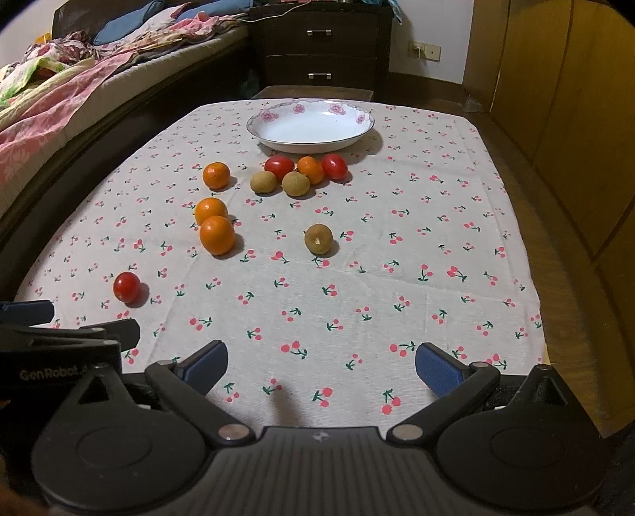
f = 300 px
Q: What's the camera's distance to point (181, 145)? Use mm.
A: 425 mm
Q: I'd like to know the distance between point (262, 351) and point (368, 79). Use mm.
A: 1218 mm
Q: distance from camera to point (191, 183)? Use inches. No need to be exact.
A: 14 in
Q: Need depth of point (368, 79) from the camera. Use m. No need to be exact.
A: 1.03 m
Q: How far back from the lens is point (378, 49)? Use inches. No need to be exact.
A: 36 in
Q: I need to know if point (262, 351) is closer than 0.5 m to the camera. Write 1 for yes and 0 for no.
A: 1
